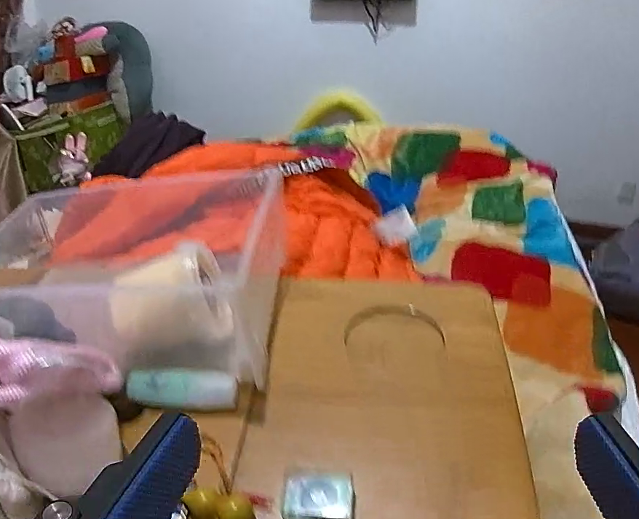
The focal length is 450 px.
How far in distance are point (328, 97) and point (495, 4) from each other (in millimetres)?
784

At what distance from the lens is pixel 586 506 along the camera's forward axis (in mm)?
271

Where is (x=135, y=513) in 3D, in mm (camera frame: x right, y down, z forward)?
(-37, 47, 71)

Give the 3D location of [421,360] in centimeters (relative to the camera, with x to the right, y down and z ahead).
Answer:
(6.7, 6.7, 28.8)

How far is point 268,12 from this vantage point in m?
1.666

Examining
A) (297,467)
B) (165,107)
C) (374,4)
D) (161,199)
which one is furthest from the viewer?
(165,107)

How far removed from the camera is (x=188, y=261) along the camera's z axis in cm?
26.2

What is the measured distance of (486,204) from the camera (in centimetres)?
74.8

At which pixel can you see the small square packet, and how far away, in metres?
[320,501], 0.193 metres

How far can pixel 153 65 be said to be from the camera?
1.847 m

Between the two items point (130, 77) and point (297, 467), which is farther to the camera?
point (130, 77)

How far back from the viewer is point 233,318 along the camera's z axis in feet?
0.789

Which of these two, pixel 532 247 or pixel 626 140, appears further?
pixel 626 140

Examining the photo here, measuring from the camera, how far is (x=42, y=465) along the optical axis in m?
0.177

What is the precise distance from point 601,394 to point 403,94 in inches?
62.43

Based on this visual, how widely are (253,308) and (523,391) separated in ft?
1.060

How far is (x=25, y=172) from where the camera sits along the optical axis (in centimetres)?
170.7

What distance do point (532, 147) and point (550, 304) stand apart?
1417 mm
